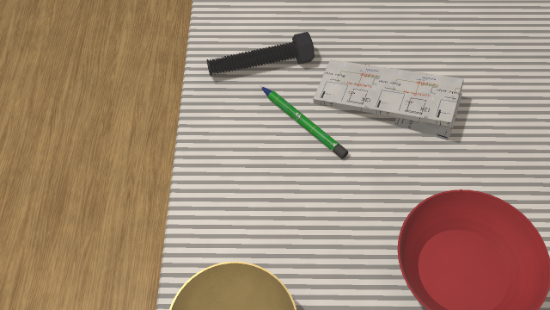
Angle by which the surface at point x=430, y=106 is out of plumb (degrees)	79 degrees
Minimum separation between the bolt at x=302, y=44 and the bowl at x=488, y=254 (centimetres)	21.5 cm
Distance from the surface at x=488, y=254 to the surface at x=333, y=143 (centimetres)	18.5 cm
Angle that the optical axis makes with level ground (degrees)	58 degrees
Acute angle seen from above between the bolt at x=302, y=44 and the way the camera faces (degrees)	76 degrees
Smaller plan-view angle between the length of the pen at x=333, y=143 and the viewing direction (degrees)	44 degrees
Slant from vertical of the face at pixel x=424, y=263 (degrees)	90 degrees
